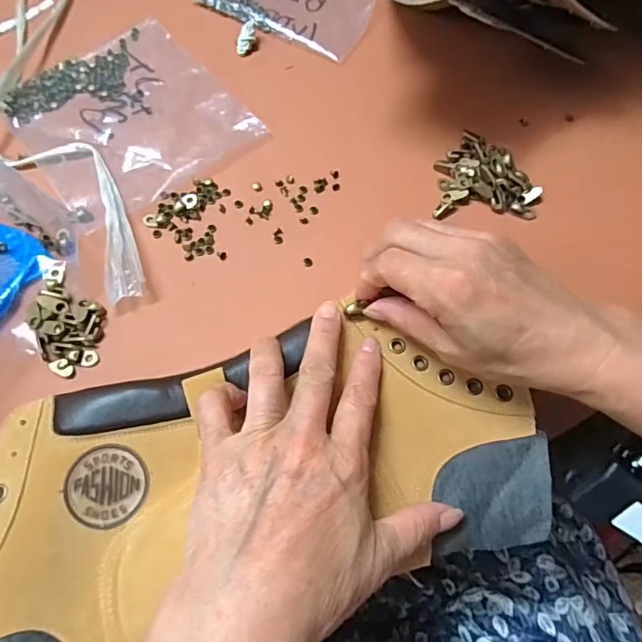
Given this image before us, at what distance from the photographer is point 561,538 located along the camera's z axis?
41.2cm

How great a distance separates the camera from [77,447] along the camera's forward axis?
0.257m

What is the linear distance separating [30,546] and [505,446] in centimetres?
24.4

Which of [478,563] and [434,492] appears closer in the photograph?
[434,492]

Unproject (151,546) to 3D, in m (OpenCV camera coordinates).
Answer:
(-0.083, 0.109, 0.249)

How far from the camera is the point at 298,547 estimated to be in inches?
7.83

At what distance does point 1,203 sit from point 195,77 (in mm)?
165

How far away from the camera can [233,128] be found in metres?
0.350

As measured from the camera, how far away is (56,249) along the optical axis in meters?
0.313

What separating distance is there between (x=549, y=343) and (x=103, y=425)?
0.223 meters

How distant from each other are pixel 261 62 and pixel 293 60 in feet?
0.080

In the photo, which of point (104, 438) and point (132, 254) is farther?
point (132, 254)

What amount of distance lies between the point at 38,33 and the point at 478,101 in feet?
1.138

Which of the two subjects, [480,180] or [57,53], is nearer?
[480,180]

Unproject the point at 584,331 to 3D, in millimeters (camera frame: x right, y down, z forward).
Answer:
(121, 4, 235)

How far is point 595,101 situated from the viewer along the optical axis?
0.365m

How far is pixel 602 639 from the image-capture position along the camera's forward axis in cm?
36.6

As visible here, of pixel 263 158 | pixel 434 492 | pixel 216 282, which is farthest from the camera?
pixel 263 158

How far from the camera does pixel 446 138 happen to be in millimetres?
352

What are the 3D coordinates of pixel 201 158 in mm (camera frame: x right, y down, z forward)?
(-82, -113, 340)

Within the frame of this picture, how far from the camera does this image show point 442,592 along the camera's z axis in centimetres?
38.1

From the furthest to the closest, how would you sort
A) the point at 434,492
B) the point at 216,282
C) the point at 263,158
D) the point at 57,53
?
the point at 57,53, the point at 263,158, the point at 216,282, the point at 434,492

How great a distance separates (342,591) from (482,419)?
124mm
